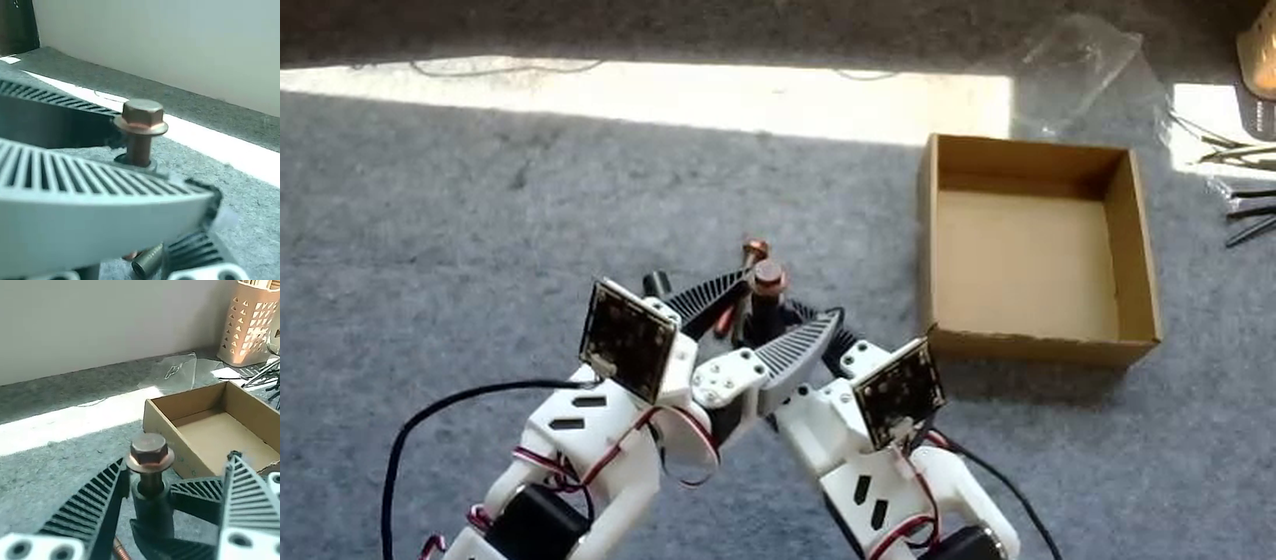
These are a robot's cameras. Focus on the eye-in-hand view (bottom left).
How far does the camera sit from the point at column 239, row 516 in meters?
0.078
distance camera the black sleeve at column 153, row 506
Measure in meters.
0.119
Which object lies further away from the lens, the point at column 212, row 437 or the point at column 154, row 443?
point at column 212, row 437
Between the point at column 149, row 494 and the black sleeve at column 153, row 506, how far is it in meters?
0.006
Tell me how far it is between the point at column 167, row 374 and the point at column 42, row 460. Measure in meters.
0.280
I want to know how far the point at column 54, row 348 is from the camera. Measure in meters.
0.455
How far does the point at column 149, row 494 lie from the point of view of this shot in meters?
0.119
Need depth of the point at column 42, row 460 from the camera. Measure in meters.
0.319
